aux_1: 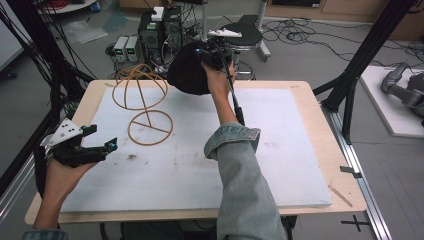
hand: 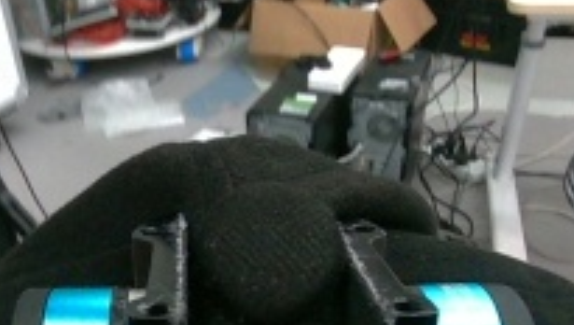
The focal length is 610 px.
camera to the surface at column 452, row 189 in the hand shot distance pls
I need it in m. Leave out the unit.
1.82
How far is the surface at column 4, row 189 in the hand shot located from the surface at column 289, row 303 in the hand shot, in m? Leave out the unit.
1.32
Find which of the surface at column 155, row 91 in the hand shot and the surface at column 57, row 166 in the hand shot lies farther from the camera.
surface at column 155, row 91 in the hand shot
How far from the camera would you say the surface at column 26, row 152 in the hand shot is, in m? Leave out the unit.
2.08
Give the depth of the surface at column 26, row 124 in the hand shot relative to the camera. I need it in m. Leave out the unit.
2.29
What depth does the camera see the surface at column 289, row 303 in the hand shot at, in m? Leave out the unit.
0.09
